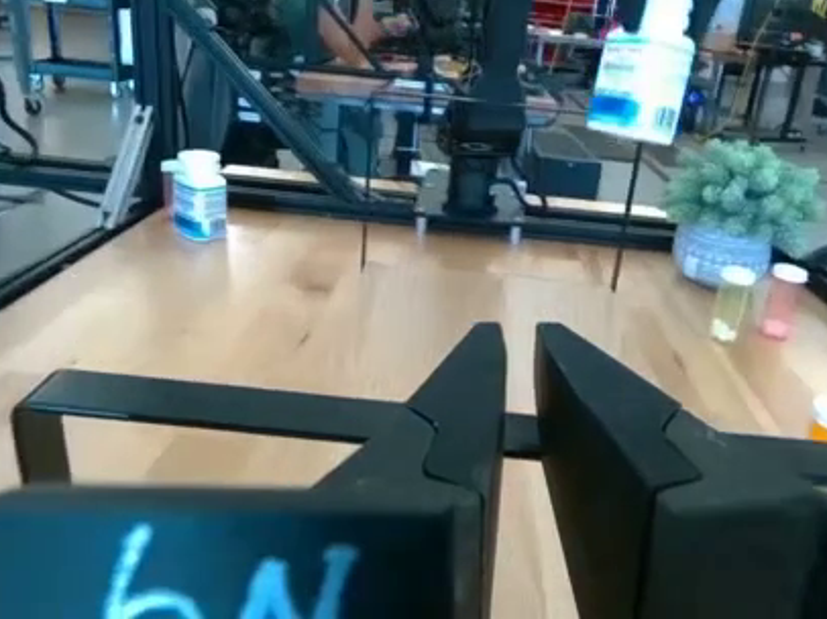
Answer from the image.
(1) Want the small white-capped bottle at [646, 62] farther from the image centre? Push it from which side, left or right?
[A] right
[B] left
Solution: [B] left
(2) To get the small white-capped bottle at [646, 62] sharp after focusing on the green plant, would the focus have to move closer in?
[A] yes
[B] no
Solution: [A] yes
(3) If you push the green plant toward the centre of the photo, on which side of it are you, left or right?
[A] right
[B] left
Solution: [A] right
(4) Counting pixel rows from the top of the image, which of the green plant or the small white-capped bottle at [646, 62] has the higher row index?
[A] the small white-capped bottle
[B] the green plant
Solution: [B] the green plant
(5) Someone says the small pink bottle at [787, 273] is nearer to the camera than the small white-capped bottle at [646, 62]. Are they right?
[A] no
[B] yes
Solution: [A] no
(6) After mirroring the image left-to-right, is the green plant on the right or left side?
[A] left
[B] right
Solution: [A] left
